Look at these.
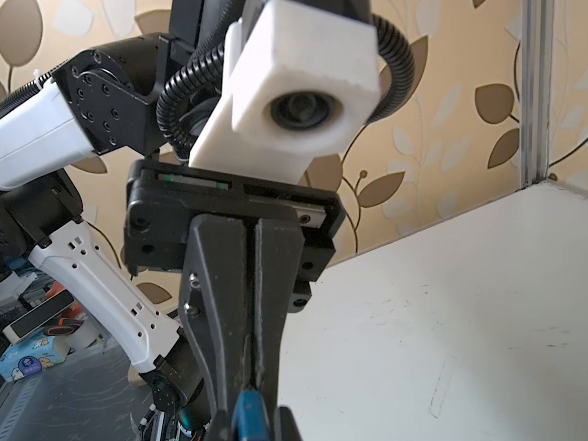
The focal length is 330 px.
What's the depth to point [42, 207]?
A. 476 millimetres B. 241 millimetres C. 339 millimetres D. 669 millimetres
C.
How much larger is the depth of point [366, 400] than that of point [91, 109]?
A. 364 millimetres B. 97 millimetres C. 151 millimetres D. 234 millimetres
D.
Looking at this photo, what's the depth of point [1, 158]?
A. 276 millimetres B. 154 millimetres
A.
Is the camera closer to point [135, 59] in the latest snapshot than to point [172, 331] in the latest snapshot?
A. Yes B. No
A.
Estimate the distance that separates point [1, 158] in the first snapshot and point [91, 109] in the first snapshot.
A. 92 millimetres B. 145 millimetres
B.
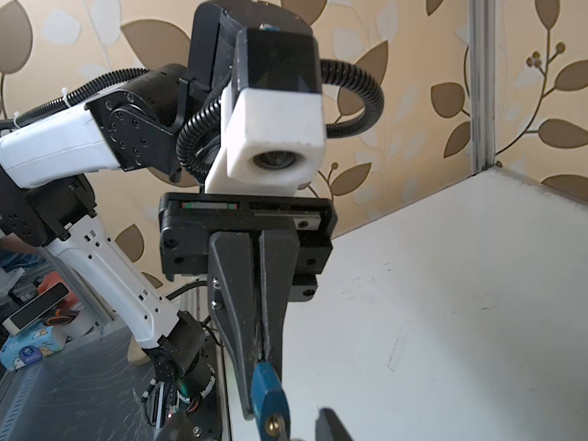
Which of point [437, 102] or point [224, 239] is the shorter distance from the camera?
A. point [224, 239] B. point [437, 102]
A.
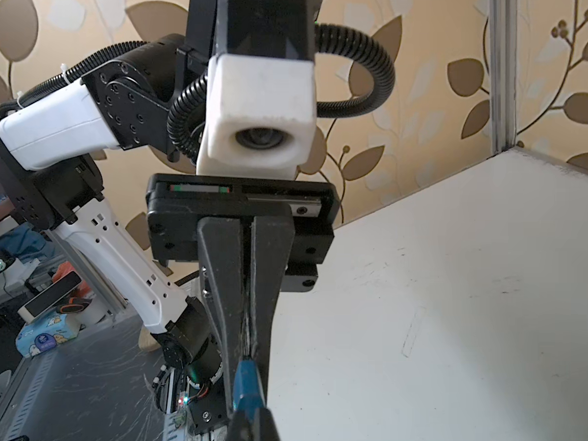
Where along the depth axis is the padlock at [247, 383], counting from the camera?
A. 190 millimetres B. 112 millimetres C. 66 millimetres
B.
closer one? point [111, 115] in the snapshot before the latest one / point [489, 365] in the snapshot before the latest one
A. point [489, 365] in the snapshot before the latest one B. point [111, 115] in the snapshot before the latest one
B.
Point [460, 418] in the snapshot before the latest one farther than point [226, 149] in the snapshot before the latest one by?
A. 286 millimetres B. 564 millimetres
A.
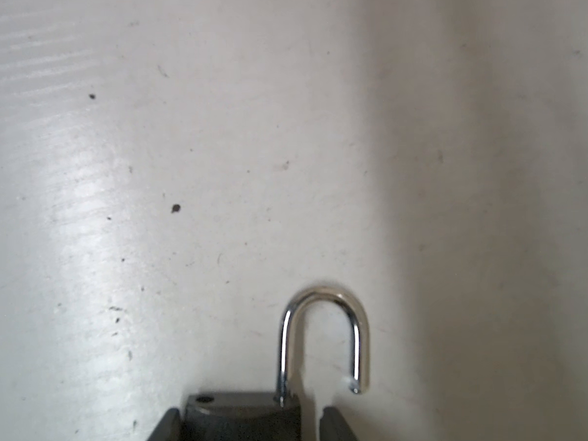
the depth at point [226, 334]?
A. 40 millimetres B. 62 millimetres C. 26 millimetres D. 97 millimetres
D.
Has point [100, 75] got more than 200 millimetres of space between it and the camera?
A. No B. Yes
A.
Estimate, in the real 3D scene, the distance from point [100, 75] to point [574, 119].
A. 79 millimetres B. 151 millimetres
B.
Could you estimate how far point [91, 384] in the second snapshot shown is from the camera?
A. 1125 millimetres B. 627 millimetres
B.
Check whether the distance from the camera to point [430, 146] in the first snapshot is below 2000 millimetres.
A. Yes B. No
A.
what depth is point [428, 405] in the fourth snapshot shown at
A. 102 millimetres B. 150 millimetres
A.
